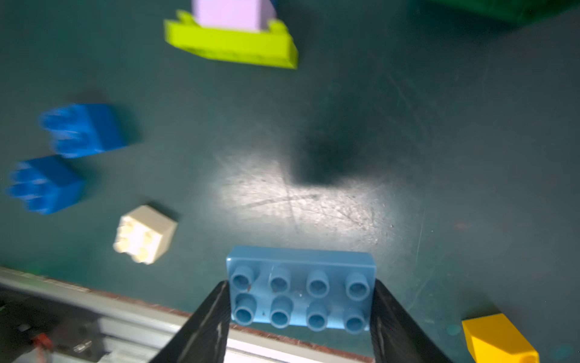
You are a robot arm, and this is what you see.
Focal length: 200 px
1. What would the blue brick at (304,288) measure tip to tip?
5.8 centimetres
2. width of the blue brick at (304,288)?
3.2 centimetres
